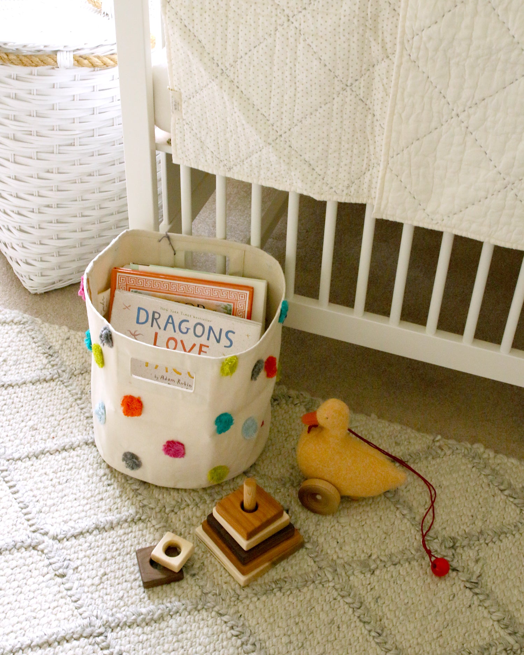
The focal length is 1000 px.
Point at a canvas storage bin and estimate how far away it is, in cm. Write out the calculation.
Position in the image: (168, 408)
Edge pixels: (176, 235), (186, 487)
Size in pixels = √((186 - 176)² + (487 - 235)²) = 252 px
True size ≈ 36.7 cm
Distance = focal length · true size / size in pixels = 1000 · 36.7 / 252 = 145.6 cm
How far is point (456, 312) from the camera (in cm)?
190.3
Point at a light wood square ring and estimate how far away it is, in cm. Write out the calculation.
Position in the image: (177, 558)
Edge pixels: (151, 555), (194, 548)
Size in pixels = √((194 - 151)² + (555 - 548)²) = 44 px
True size ≈ 6.0 cm
Distance = focal length · true size / size in pixels = 1000 · 6.0 / 44 = 136.4 cm
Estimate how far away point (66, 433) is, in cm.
158.9
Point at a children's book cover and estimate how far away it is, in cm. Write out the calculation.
Position in the image: (181, 325)
Edge pixels: (112, 311), (256, 341)
Size in pixels = √((256 - 112)² + (341 - 311)²) = 147 px
True size ≈ 22.1 cm
Distance = focal length · true size / size in pixels = 1000 · 22.1 / 147 = 150.3 cm
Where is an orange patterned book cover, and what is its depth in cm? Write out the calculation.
Position in the image: (185, 290)
Edge pixels: (110, 278), (252, 302)
Size in pixels = √((252 - 110)² + (302 - 278)²) = 144 px
True size ≈ 22.1 cm
Distance = focal length · true size / size in pixels = 1000 · 22.1 / 144 = 153.5 cm
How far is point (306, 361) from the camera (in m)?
1.77
